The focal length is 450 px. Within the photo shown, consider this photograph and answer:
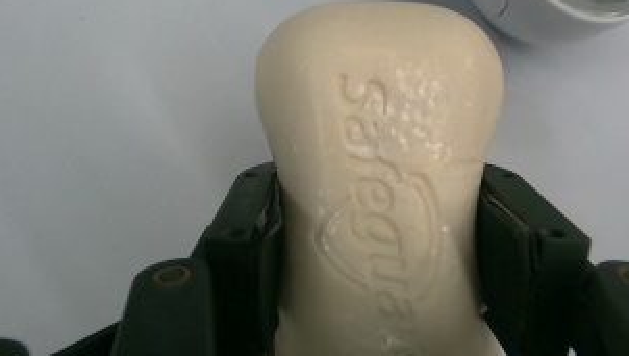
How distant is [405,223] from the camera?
0.261 feet

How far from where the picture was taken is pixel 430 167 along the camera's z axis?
8.0 centimetres

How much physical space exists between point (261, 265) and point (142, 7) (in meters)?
0.150

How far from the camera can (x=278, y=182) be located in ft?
0.303

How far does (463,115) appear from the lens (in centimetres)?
8.2

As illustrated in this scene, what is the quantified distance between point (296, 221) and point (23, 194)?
0.136m

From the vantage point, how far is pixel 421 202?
8.0 centimetres

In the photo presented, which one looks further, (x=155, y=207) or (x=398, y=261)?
(x=155, y=207)

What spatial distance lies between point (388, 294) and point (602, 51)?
179mm

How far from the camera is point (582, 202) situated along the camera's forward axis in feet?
0.609

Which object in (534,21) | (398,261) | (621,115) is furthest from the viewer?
(621,115)

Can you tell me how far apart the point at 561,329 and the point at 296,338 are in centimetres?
4.6

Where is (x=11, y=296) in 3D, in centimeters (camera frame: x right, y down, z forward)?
(-10.9, 4.3, 16.8)

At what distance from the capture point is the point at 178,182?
0.578ft

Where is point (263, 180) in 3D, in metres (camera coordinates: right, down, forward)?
(-0.010, 0.000, 0.093)

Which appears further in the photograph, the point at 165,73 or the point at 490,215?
the point at 165,73

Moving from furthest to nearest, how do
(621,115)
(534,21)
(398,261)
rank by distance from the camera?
(621,115), (534,21), (398,261)

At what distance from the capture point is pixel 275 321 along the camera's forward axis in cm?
8.4

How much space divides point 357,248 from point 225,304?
0.024 metres

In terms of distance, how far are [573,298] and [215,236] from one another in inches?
2.26

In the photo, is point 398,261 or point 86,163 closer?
point 398,261

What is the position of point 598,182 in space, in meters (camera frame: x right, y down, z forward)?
(0.122, 0.002, 0.187)

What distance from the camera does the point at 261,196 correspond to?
0.086 meters
